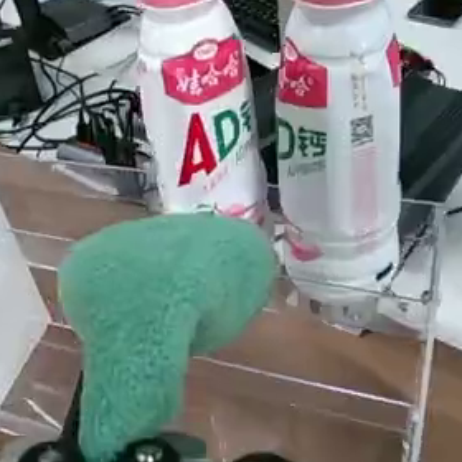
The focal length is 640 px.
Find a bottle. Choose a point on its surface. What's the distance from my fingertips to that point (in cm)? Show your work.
Where the fingertips would meet: pixel (120, 398), depth: about 15.6 cm
Bottle: pixel (195, 88), depth: about 30.6 cm
Ahead = object depth - fingertip depth = 30.6 - 15.6 = 15.0 cm
Right of the fingertips: about 2.8 cm
Down from the fingertips: about -9.6 cm
Straight-line distance = sqrt(ahead^2 + right^2 + down^2) = sqrt(15.0^2 + 2.8^2 + (-9.6)^2) = 18.0 cm
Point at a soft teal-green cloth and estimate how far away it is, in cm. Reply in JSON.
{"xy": [162, 287], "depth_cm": 14.5}
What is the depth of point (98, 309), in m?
0.145
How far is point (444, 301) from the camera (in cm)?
58.1
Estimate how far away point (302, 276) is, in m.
0.361
